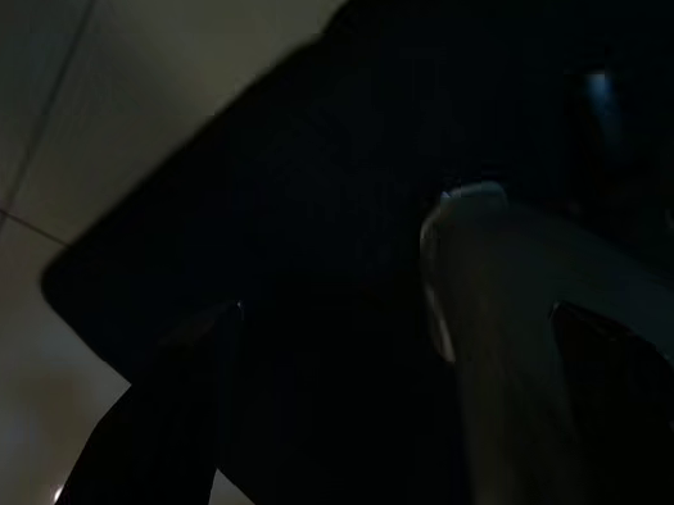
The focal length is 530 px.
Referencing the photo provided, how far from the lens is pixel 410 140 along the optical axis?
0.586 meters

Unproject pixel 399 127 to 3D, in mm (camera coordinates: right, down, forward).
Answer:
(71, -139, 583)

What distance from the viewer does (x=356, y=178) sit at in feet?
1.969

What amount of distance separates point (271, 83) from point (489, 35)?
0.785 ft

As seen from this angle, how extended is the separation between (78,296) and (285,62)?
0.368 meters

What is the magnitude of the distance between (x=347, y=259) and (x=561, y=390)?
1.698 feet

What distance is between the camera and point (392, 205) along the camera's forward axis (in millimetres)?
607

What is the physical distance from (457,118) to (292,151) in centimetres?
18.8

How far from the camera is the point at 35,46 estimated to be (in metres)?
0.590

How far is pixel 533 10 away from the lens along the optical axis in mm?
544

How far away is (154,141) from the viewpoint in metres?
0.607

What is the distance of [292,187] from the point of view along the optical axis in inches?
23.92

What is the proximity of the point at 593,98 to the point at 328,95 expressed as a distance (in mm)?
285

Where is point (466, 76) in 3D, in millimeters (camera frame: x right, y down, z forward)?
(141, -192, 565)

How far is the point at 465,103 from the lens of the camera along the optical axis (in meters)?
0.572

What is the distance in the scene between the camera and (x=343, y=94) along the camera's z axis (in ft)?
1.897

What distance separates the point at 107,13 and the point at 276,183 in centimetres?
25.7

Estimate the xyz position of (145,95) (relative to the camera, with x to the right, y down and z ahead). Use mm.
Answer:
(-212, -175, 600)
